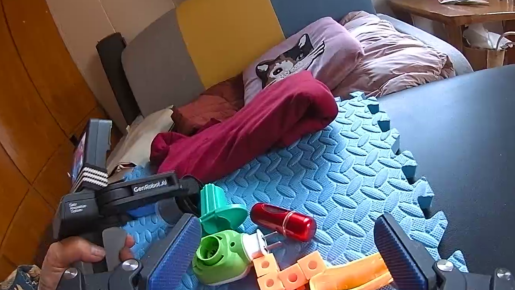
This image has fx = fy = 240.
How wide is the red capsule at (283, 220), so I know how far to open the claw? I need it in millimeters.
24 millimeters
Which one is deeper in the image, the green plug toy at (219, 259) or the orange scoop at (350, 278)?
The green plug toy
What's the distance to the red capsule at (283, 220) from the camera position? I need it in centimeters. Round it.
22 centimeters
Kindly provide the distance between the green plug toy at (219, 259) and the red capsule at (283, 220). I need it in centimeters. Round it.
7 centimeters
